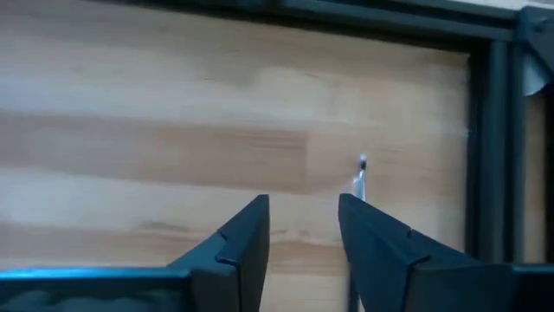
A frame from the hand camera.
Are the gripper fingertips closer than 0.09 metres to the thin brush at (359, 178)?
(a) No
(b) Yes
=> (b) Yes
